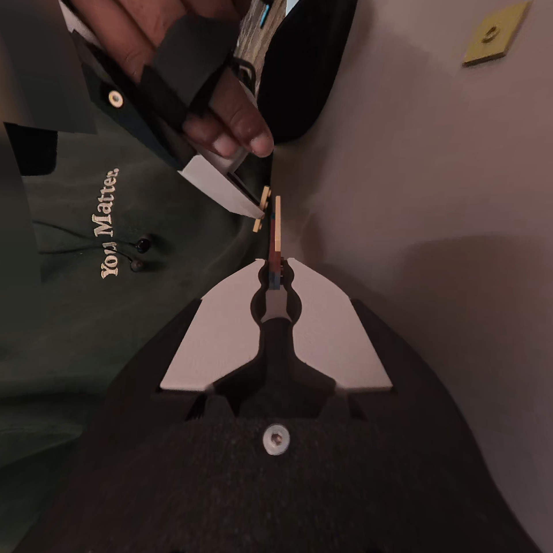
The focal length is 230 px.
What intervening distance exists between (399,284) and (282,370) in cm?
11.5

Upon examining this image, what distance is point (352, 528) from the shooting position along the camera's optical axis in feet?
0.13

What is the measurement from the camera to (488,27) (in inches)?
3.89

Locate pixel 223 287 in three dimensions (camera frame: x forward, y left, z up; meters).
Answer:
(0.103, 0.023, -0.005)

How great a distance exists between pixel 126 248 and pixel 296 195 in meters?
0.18

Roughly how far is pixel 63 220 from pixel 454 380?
306 millimetres

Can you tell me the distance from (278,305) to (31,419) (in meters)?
0.23

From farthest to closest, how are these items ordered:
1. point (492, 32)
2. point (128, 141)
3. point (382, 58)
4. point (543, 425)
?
point (128, 141), point (382, 58), point (492, 32), point (543, 425)

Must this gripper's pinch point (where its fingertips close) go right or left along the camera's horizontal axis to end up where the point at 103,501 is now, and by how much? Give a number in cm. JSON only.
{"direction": "left", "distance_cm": 3.1}

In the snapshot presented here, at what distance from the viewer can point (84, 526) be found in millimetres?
39

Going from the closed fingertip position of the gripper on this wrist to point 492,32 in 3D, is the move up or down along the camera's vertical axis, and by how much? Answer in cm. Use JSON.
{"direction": "up", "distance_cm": 9.4}

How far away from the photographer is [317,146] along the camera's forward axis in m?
0.21

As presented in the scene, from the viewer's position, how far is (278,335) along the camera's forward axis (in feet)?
0.68

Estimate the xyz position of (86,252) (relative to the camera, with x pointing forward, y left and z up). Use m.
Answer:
(0.219, 0.180, 0.023)

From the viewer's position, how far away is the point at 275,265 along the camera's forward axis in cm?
12.7

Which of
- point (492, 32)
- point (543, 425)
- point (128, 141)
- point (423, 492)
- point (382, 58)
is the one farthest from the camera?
point (128, 141)

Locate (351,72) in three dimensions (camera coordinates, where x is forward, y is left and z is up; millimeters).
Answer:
(180, -58, 159)

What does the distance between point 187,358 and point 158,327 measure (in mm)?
191

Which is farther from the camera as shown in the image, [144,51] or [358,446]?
[144,51]

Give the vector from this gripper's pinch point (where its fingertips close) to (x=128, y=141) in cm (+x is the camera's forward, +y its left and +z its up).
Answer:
(10.9, 16.1, 13.9)

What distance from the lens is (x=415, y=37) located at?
5.26 inches

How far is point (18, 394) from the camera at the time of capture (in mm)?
199

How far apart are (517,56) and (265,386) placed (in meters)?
0.24

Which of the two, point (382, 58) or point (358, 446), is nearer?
point (358, 446)

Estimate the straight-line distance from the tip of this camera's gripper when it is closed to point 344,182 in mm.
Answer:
86

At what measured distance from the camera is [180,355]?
0.07 metres

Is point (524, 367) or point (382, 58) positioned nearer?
point (524, 367)
